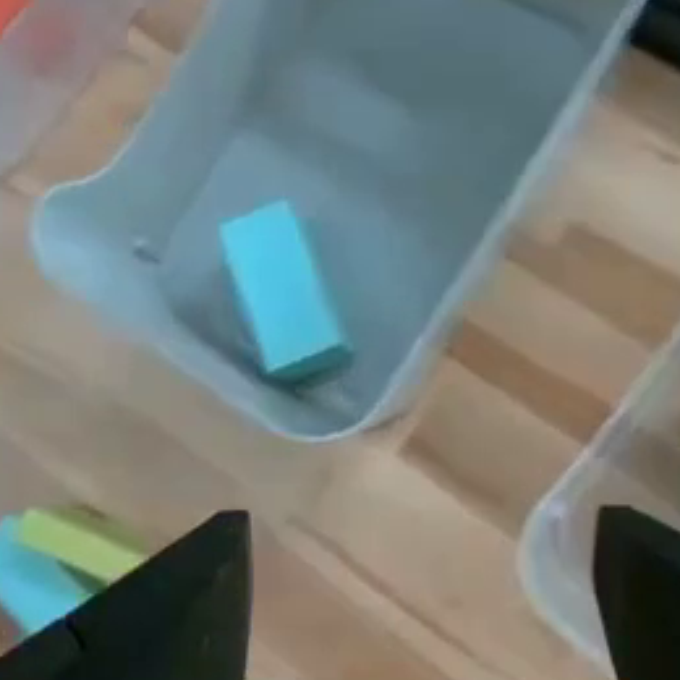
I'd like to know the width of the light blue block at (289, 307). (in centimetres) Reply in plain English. Side to side, the width of the light blue block at (289, 307) is about 3.2 cm.
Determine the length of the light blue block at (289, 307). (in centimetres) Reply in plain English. From one end to the other, the light blue block at (289, 307) is roughly 6.6 cm.
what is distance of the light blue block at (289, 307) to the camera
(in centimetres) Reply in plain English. The estimated depth of the light blue block at (289, 307) from the camera is 31.5 cm.
